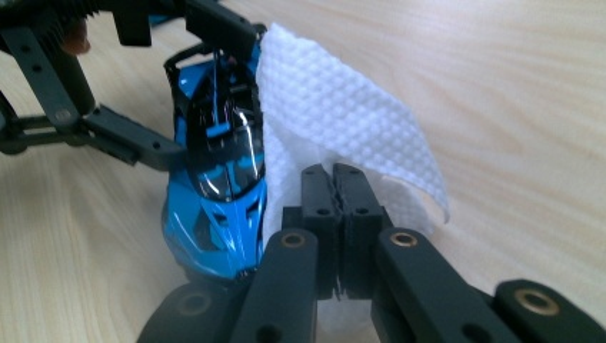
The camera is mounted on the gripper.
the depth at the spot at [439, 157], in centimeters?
Its depth is about 14.1 centimeters.

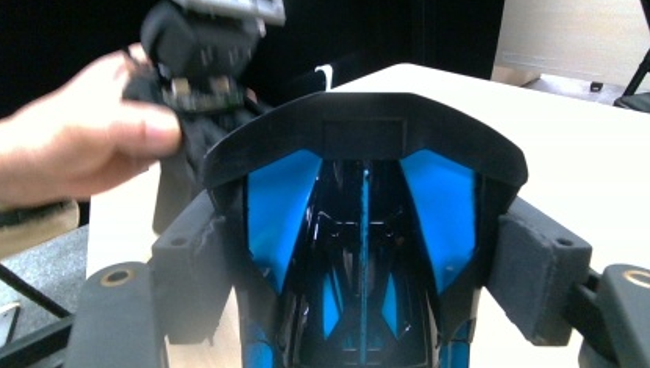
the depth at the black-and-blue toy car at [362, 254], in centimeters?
Its depth is about 8.3 centimeters.

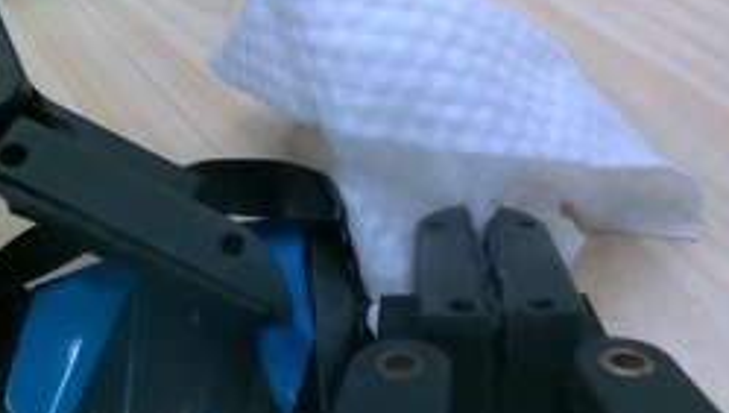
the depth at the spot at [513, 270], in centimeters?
Its depth is about 7.4 centimeters.

